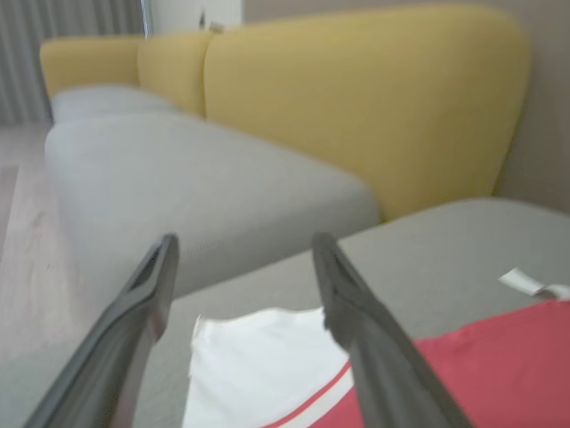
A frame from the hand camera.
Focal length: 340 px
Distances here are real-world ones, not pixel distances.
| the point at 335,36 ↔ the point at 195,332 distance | 79.1 cm |
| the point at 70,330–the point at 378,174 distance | 80.1 cm |
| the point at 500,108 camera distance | 72.7 cm |
